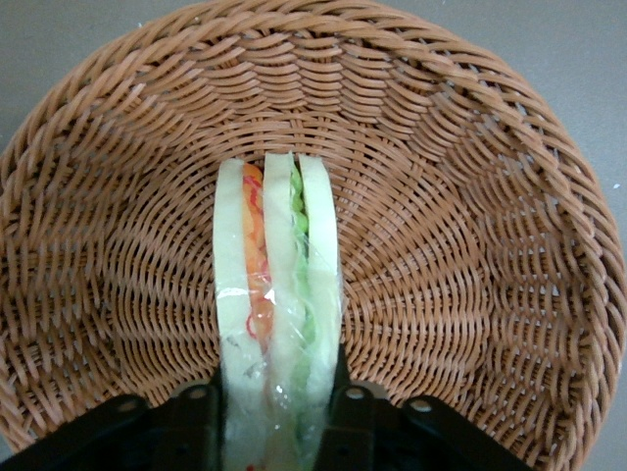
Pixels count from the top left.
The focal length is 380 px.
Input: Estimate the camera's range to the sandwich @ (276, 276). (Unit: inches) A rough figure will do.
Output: Roughly 5 in
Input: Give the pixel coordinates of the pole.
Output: No pole in view
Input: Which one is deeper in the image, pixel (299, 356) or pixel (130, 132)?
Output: Pixel (130, 132)
